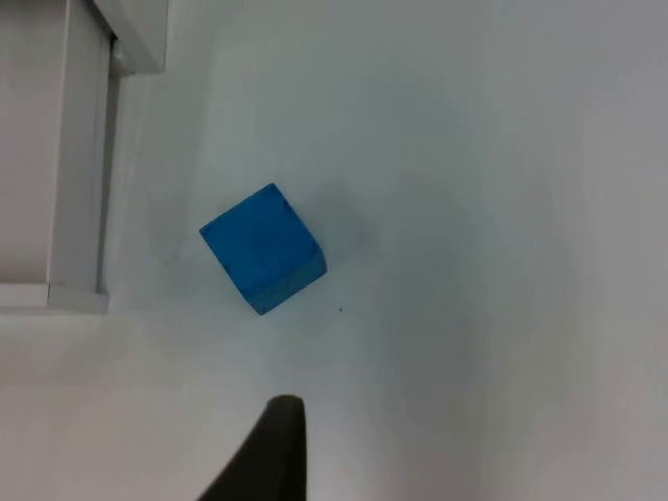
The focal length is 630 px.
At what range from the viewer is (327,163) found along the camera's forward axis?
1.326 ft

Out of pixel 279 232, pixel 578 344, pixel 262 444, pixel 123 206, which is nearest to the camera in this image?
pixel 262 444

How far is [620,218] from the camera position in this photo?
383mm

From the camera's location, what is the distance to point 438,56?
0.419m

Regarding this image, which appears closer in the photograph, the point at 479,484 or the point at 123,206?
the point at 479,484

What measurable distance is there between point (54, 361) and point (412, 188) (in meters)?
0.240

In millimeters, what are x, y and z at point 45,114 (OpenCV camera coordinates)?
(-190, -102, 425)

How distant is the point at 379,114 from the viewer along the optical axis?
0.411 meters

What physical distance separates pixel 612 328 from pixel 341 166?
0.186 metres

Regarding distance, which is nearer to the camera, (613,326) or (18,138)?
(613,326)

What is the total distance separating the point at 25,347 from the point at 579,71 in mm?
384

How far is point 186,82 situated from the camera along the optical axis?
42.6 centimetres

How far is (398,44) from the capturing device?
0.423 m

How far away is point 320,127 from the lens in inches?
16.17

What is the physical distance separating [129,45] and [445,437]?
30.2cm

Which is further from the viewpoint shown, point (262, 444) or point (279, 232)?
point (279, 232)

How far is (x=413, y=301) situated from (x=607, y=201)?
0.132 m

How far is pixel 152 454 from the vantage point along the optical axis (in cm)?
36.4

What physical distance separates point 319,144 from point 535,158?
13.5cm

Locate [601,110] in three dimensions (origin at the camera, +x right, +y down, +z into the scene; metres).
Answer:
(0.168, -0.100, 0.402)

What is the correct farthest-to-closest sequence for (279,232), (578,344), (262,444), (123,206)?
(123,206) > (578,344) > (279,232) > (262,444)

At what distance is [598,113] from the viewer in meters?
0.401

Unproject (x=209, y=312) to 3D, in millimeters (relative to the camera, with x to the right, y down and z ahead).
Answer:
(-75, 26, 384)
